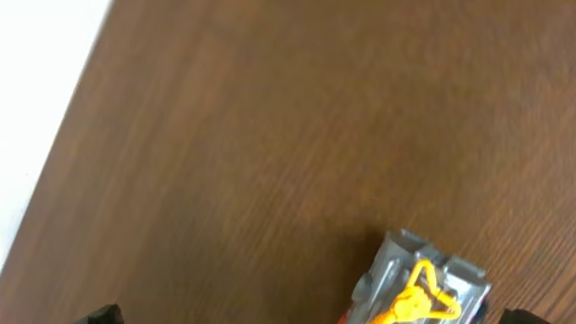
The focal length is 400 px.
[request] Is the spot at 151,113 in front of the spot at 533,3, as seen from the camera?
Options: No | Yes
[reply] No
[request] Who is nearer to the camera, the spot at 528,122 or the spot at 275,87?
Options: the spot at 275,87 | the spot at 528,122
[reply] the spot at 528,122
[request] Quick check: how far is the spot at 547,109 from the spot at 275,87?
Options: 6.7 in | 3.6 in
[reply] 6.7 in
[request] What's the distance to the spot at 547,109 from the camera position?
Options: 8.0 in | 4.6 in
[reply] 8.0 in
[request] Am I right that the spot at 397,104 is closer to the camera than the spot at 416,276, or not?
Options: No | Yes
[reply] No
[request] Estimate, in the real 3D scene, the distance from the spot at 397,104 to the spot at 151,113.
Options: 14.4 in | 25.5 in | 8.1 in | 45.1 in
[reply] 8.1 in
